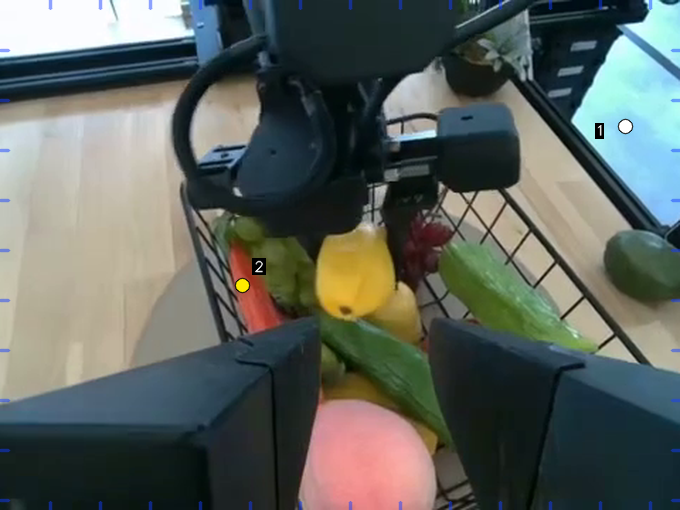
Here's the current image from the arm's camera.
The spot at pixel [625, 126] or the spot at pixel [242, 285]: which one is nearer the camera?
The spot at pixel [242, 285]
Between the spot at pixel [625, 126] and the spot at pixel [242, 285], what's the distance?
~209.1 cm
